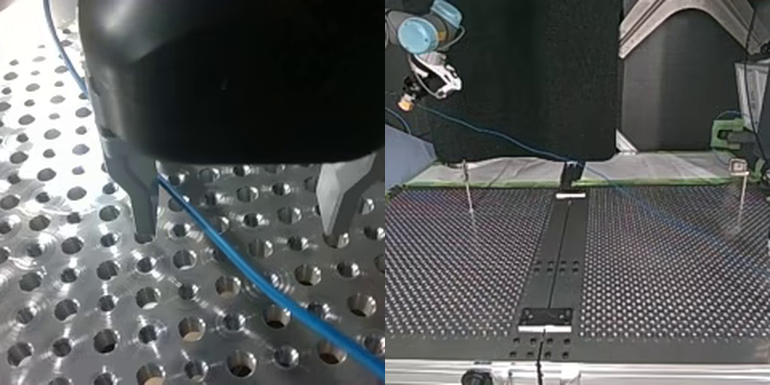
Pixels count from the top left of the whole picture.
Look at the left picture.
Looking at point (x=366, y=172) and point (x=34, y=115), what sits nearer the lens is point (x=366, y=172).
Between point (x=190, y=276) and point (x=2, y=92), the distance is 16.3 cm.
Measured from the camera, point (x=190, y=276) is 17.5 cm away.
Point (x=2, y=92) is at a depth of 26.9 cm.
